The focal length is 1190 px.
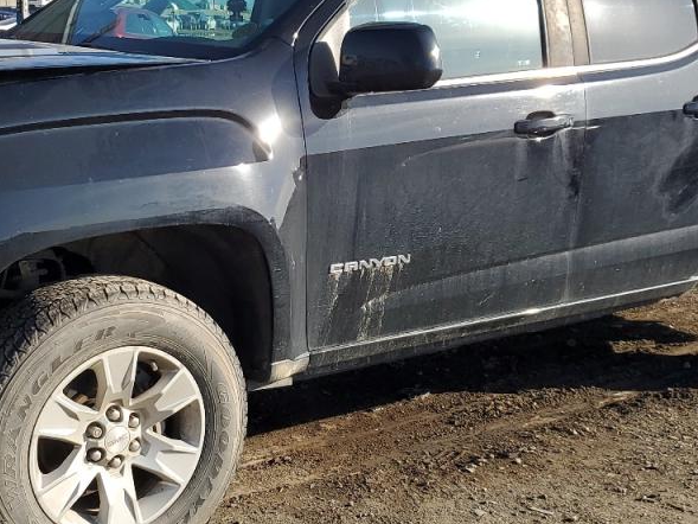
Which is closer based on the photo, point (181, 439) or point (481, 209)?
point (181, 439)

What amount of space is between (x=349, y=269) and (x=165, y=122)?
797 millimetres

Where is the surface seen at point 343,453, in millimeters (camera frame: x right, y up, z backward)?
(-23, -706, -4398)

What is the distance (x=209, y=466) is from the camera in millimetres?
3370

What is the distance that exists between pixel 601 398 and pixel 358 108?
7.04 feet

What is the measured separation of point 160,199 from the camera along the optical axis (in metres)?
3.17

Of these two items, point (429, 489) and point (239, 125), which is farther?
point (429, 489)

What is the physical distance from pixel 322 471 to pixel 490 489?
1.92 ft

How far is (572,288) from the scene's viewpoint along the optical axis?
14.6 ft

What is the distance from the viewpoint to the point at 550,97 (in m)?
4.18

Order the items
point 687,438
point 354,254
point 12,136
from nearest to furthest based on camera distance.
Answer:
1. point 12,136
2. point 354,254
3. point 687,438

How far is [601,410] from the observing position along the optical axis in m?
5.04

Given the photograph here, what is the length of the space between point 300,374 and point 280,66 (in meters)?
0.95

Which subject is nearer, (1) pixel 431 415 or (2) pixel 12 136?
(2) pixel 12 136

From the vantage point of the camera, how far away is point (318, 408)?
493cm

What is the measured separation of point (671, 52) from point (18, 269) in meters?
2.72

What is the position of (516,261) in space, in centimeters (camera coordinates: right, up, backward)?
(58, 0, -418)

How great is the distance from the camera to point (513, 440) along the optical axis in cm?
461

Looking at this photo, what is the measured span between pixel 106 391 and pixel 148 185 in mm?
565

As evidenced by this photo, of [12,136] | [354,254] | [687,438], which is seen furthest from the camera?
[687,438]

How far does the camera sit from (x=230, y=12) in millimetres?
3922

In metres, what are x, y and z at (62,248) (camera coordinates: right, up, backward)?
(-0.83, 0.04, -3.42)

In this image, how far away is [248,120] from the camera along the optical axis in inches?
133
